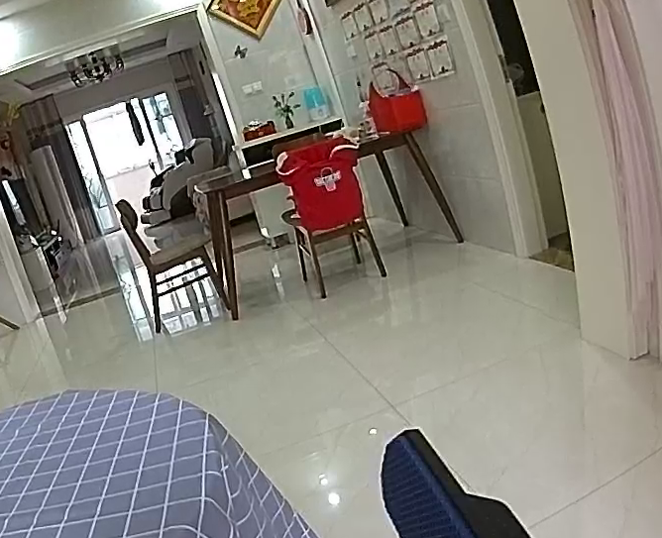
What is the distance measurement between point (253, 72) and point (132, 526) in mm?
4443

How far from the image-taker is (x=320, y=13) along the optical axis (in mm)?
4091

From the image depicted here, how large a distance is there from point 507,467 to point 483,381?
472mm

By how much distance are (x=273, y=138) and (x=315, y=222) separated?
163.4cm

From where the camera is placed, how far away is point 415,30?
3.031 metres

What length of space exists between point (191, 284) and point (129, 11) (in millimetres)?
2190

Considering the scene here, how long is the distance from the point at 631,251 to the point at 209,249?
242.4 centimetres

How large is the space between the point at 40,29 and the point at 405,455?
15.726ft

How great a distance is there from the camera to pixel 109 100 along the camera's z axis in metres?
4.585

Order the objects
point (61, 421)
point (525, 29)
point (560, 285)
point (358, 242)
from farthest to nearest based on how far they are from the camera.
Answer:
point (358, 242), point (560, 285), point (525, 29), point (61, 421)

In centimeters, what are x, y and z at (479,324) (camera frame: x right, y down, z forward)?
(58.1, 20.8, 231.4)

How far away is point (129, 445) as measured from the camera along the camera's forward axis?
1.902 feet

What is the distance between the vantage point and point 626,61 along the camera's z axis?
1389 millimetres

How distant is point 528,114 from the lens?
274.9 cm

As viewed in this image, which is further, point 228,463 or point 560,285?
point 560,285

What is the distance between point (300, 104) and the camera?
4.598 m

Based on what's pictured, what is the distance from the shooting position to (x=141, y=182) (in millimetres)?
4752

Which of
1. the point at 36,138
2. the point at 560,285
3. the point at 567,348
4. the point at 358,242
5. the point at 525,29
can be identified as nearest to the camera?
the point at 525,29

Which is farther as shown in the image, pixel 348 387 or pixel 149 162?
pixel 149 162

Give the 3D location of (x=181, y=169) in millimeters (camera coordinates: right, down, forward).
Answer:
(-1156, -786, 4655)

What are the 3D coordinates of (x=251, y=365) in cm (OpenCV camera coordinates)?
(-32.6, 39.9, 250.9)

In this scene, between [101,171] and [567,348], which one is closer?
[567,348]

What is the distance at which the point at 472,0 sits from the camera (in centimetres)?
255.0
